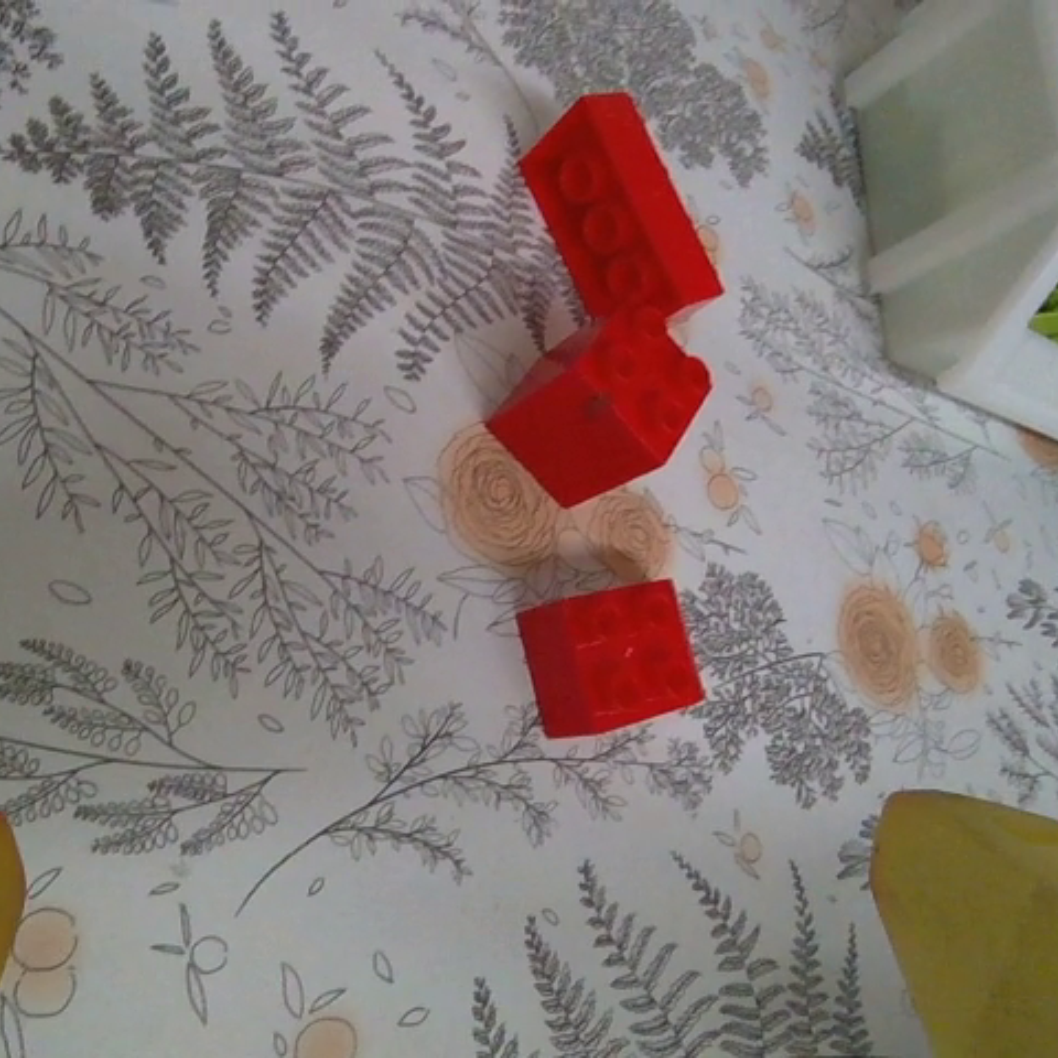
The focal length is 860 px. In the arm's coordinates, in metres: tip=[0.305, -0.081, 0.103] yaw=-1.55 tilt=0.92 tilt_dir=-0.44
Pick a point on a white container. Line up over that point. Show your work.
White container: at (986, 188)
Spot straight below the gripper: (219, 842)
Error right in the picture ≈ 0.239 m
Error up in the picture ≈ 0.210 m
Picture right, in the arm's axes = (cos(yaw), sin(yaw)) = (cos(-1.55), sin(-1.55)) = (0.021, -1.000)
Picture up, in the arm's axes = (-sin(yaw), cos(yaw)) = (1.000, 0.021)
Move = error right × picture right + error up × picture up = 0.239 × (0.021, -1.000) + 0.210 × (1.000, 0.021) = (0.215, -0.235) m
Target = tip + move = (0.305, -0.081) + (0.215, -0.235) = (0.520, -0.316) m
Distance to move = √(0.215² + (-0.235)²) = 0.319 m
Lined up before moving (within 0.02 m)? 0.319 ≥ 0.02, so no
